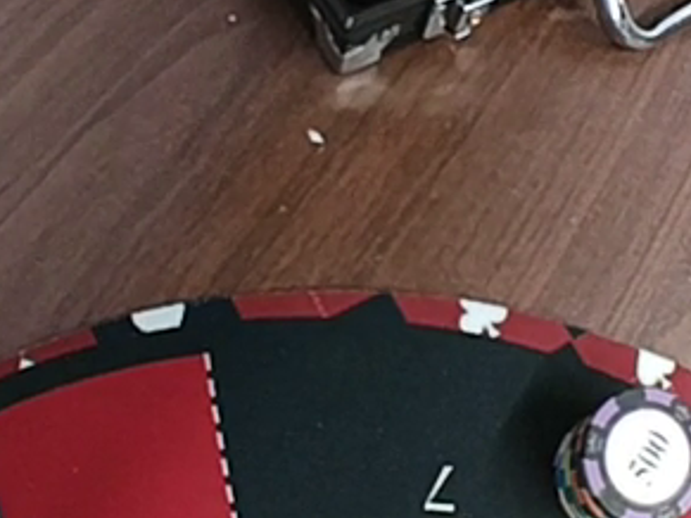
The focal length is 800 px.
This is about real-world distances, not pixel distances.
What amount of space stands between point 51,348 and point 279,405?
68 mm

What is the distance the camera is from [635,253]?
254mm

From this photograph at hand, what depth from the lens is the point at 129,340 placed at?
225mm

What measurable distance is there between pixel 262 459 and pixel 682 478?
11.8cm

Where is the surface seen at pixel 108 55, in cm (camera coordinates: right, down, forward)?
(-8.0, -6.7, 25.5)

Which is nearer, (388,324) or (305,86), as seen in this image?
(388,324)

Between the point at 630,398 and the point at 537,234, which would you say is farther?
the point at 537,234

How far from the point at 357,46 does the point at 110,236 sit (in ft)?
0.32

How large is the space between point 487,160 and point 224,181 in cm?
8.6

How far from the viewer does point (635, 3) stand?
0.947 ft

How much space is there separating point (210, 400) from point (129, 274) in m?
0.04

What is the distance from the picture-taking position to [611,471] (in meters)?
0.20

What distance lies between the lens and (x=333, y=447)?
222 mm

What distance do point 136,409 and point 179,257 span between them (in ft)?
0.15

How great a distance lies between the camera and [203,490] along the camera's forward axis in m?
0.21

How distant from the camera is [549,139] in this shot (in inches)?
10.39

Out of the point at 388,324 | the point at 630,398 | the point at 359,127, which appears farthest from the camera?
the point at 359,127

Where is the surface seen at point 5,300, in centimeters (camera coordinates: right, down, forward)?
(-10.2, 1.3, 22.6)

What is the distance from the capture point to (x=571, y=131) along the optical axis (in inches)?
10.48

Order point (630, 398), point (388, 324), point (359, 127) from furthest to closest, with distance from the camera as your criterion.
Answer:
1. point (359, 127)
2. point (388, 324)
3. point (630, 398)

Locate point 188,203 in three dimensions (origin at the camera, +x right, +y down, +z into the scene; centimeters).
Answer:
(-4.8, -1.7, 24.3)

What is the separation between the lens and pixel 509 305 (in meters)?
0.24
